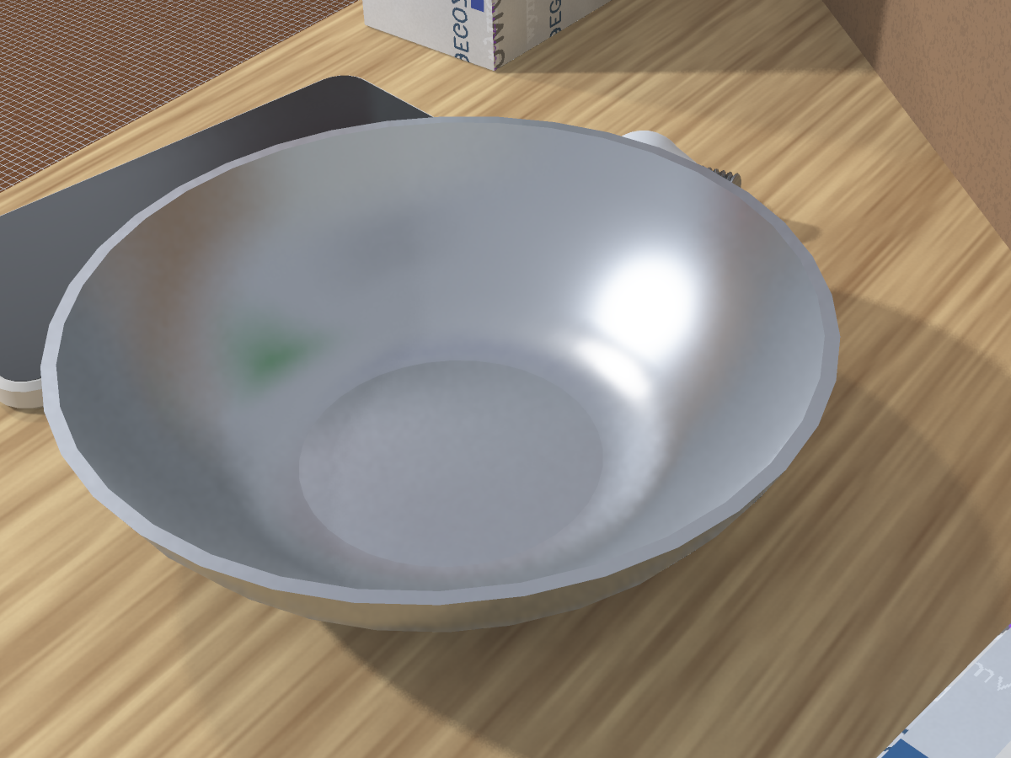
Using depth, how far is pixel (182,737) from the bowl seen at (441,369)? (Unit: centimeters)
11.1 centimeters.
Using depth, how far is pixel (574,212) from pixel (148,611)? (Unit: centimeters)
13.8 centimeters.
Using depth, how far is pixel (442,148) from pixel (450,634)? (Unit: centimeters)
12.8 centimeters.
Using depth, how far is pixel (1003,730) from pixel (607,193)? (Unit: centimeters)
16.3 centimeters.
